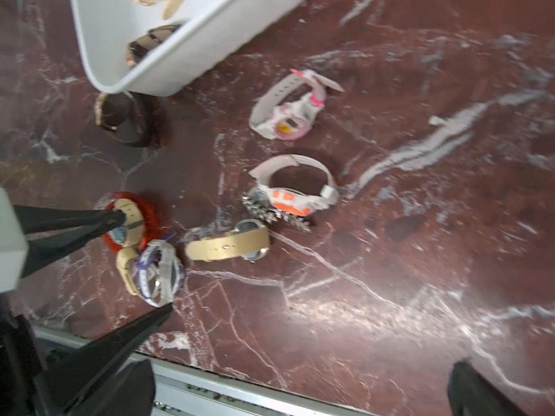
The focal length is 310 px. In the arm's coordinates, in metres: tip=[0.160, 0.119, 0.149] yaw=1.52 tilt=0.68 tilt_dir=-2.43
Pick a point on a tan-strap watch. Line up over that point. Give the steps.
Tan-strap watch: pixel (243, 242)
Spot straight below the gripper: (394, 281)
Error right in the image: about -0.098 m
Error up in the image: about 0.025 m
Image right, in the arm's axes = (cos(yaw), sin(yaw)) = (cos(1.52), sin(1.52)) = (0.051, 0.999)
Image up, in the arm's axes = (-sin(yaw), cos(yaw)) = (-0.999, 0.051)
Move = error right * image right + error up * image up = -0.098 * (0.051, 0.999) + 0.025 * (-0.999, 0.051) = (-0.030, -0.097) m
New position = tip + move = (0.160, 0.119) + (-0.030, -0.097) = (0.130, 0.022) m
Length of the move = sqrt((-0.030)^2 + (-0.097)^2) = 0.102 m
Lined up before moving (within 0.02 m)? 0.102 >= 0.02, so no
